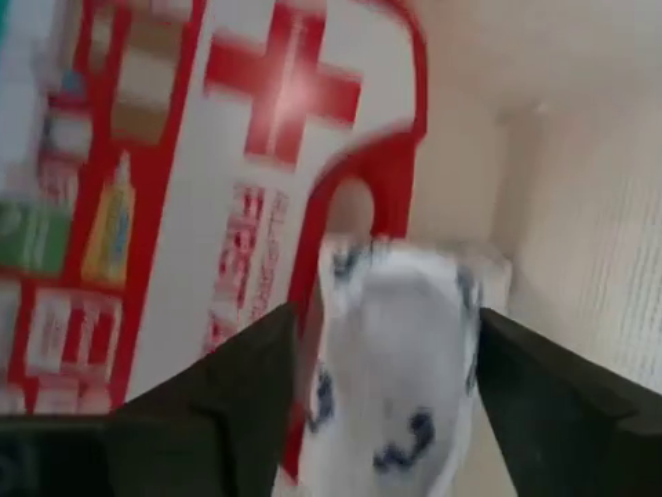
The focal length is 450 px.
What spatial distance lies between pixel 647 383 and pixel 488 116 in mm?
166

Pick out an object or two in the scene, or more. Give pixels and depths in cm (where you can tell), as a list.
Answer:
- red first-aid pouch (293,95): 15.8 cm
- white printed packet (397,361)

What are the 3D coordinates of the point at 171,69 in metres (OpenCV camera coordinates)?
(-0.052, -0.058, 0.148)

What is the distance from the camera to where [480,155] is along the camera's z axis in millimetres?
264

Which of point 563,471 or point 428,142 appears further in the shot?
point 428,142

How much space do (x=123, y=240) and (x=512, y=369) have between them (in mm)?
123

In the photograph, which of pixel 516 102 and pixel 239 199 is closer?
pixel 239 199

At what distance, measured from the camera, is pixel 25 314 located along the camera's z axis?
0.141m

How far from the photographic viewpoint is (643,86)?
0.593 ft

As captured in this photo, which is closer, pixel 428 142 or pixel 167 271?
pixel 167 271

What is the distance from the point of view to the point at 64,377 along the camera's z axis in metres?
0.145

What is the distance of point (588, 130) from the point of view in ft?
0.706

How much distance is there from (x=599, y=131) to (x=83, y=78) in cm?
21.7

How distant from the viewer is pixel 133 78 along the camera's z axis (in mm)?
145

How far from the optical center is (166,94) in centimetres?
14.8

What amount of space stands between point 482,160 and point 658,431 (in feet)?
0.760

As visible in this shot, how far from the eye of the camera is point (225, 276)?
15.7 centimetres

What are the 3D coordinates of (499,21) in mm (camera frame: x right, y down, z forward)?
(69, -93, 179)
